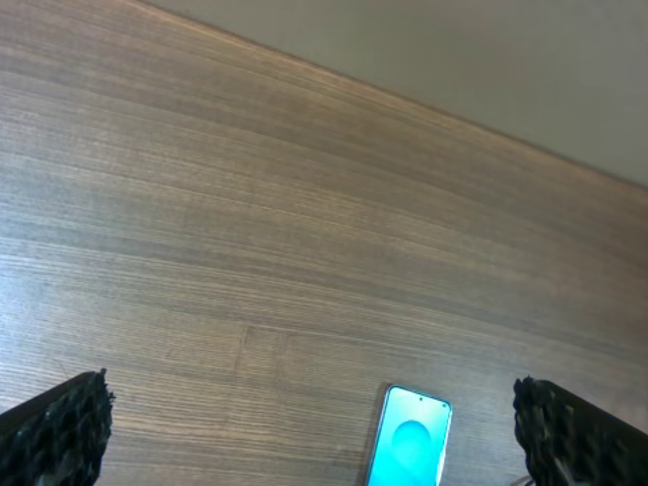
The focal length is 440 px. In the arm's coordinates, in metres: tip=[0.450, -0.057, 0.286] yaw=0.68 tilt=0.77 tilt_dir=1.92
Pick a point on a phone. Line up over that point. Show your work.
Phone: pixel (416, 412)
Going straight down, the gripper lands at: (211, 370)
Offset right in the picture ≈ 0.191 m
Offset up in the picture ≈ -0.036 m
Picture right, in the arm's axes = (cos(yaw), sin(yaw)) = (cos(0.68), sin(0.68)) = (0.778, 0.629)
Picture up, in the arm's axes = (-sin(yaw), cos(yaw)) = (-0.629, 0.778)
Move = offset right × picture right + offset up × picture up = 0.191 × (0.778, 0.629) + (-0.036) × (-0.629, 0.778) = (0.171, 0.092) m
Goal = tip + move = (0.450, -0.057) + (0.171, 0.092) = (0.621, 0.035) m
Length of the move = √(0.171² + 0.092²) = 0.194 m
Lined up to begin with (within 0.02 m)? 0.194 ≥ 0.02, so no
